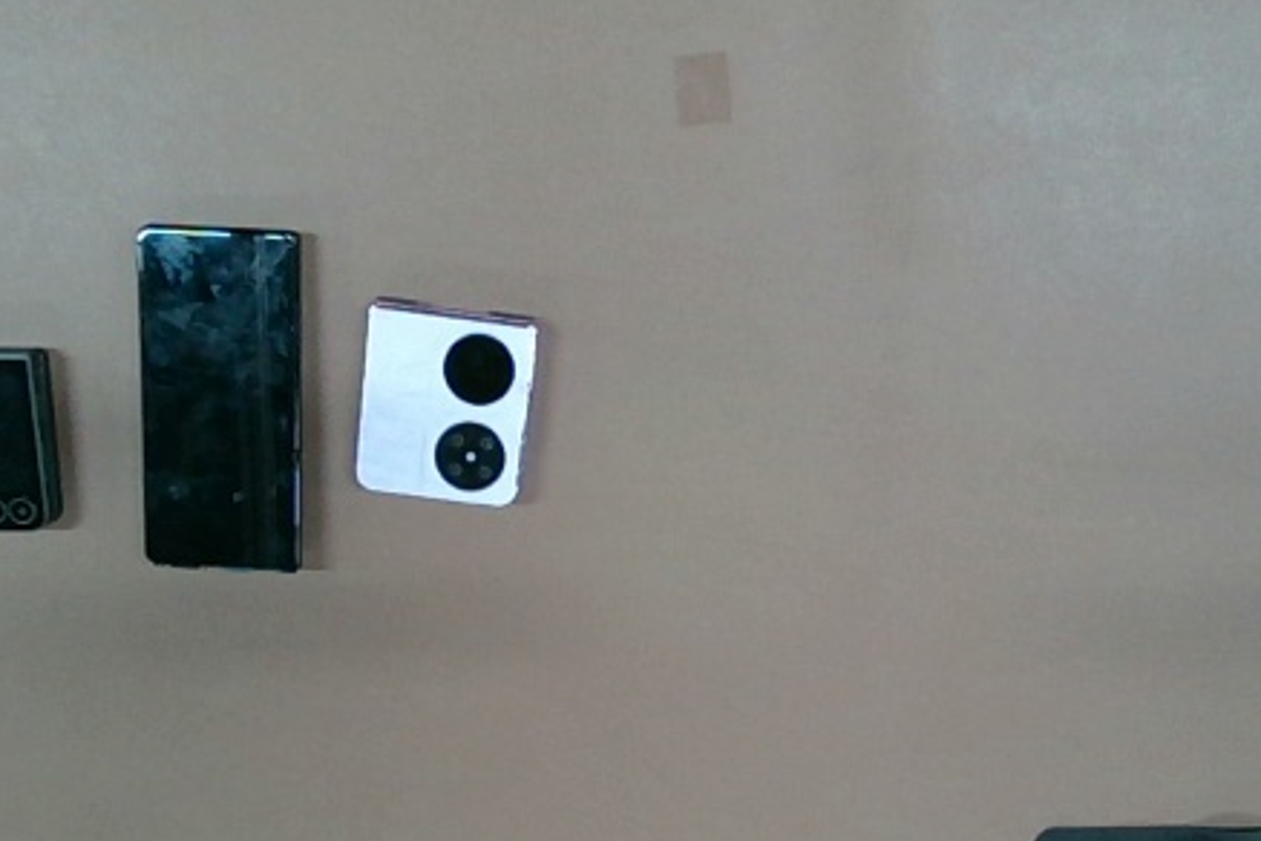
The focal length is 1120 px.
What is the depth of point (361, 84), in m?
0.487
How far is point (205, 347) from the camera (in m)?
0.499
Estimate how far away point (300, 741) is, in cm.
55.0
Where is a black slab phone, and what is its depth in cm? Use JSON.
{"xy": [220, 286], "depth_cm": 49.3}
